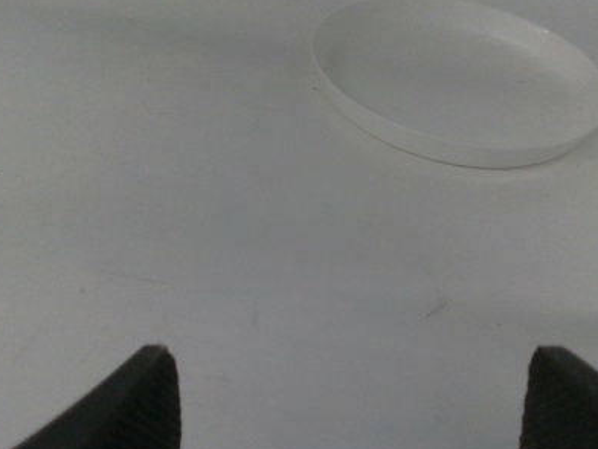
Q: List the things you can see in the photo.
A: A shallow round white dish, a pale scuffed surface and two dark gripper fingers are in view.
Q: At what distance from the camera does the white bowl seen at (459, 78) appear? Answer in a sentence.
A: Relative to the camera, the white bowl seen at (459, 78) sits at a depth of 44.2 centimetres.
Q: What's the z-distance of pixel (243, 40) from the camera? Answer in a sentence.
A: The distance between the lens and pixel (243, 40) is 45.7 centimetres.
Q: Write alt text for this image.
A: A shallow white round dish sits on a pale, lightly marked surface, with two dark gripper tips at the bottom edge.
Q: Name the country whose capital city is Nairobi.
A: Kenya
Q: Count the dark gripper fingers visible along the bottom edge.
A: There are two dark gripper fingers.
